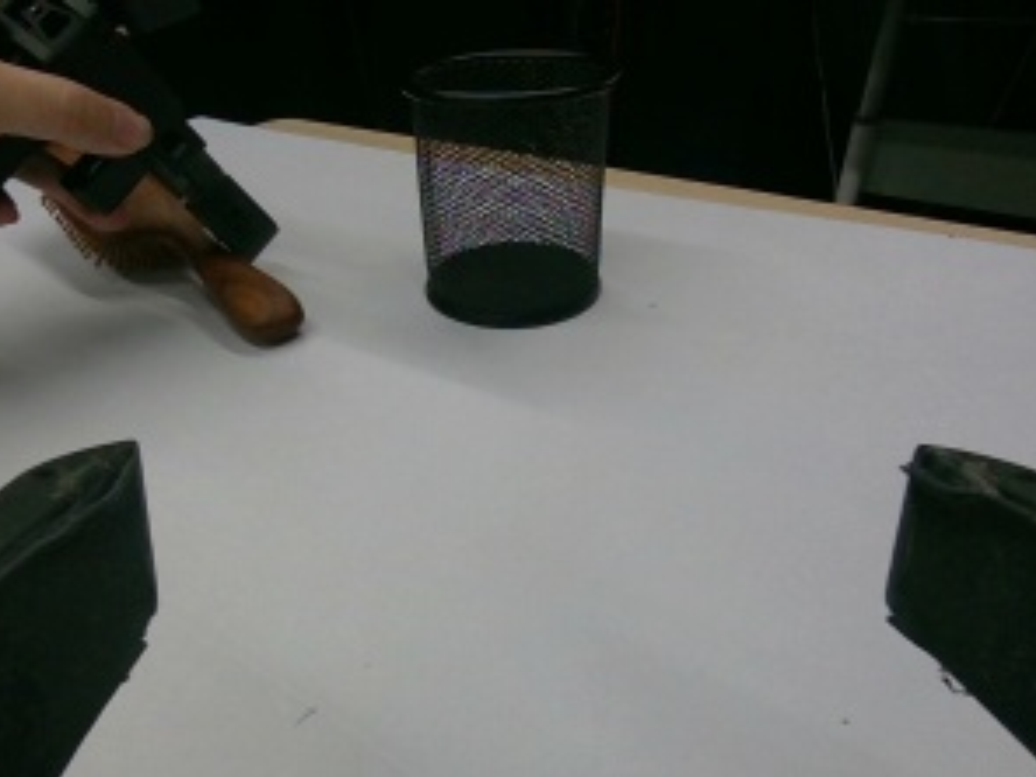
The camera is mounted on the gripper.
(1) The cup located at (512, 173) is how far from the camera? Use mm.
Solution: 295mm
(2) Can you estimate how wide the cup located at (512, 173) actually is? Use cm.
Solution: 7.6cm
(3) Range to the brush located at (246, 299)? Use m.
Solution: 0.333m
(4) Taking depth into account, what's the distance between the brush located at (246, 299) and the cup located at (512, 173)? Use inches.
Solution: 5.0in
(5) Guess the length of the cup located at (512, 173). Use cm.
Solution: 12.5cm
